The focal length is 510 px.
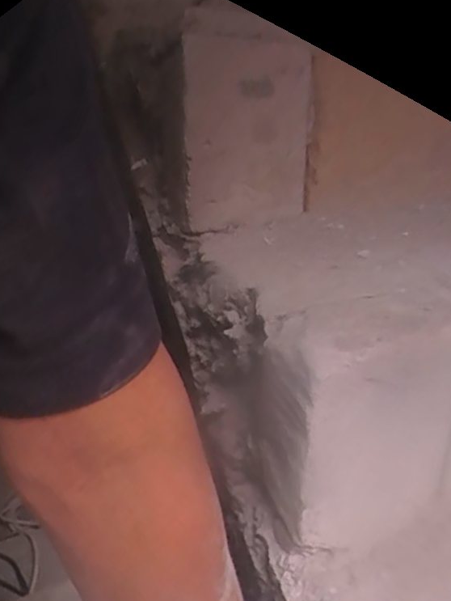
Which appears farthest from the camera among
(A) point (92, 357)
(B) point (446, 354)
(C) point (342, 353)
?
(B) point (446, 354)

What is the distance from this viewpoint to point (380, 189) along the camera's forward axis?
69.8cm

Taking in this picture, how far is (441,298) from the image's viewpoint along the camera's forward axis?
0.447 meters

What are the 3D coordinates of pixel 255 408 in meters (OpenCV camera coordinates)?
(0.027, 0.096, 0.456)

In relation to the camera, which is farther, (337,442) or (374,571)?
(374,571)

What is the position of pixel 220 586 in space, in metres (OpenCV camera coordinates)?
(-0.002, 0.129, 0.233)

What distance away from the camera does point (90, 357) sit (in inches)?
7.76

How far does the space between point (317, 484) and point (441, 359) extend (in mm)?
136

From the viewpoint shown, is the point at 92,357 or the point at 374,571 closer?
the point at 92,357

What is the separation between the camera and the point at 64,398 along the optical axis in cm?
19.5

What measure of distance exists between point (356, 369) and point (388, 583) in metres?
0.228

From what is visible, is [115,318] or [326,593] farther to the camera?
[326,593]

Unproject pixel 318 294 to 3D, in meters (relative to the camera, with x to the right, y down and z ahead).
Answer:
(0.081, -0.005, 0.446)

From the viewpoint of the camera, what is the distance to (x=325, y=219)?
0.614 metres

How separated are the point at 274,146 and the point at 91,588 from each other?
0.480m

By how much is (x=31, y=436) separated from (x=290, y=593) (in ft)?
1.071

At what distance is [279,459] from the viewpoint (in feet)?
1.382

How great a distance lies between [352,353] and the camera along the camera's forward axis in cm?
35.5

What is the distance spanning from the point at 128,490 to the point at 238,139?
428 millimetres

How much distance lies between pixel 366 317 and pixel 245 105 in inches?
11.10

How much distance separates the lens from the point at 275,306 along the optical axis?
422mm

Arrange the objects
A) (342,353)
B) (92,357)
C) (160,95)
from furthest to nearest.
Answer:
(160,95), (342,353), (92,357)

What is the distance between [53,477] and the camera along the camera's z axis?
8.27 inches
